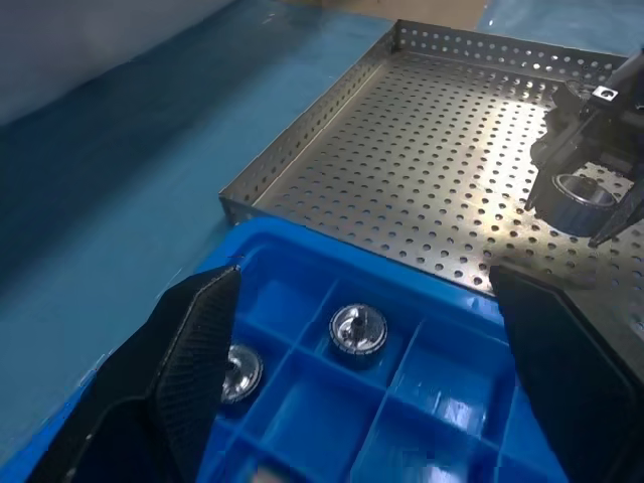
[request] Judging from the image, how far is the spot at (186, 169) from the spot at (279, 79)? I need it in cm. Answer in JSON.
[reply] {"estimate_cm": 19.3}
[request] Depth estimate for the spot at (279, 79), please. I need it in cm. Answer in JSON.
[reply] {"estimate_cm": 50.1}
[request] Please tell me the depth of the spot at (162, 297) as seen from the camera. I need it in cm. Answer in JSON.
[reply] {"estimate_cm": 8.1}
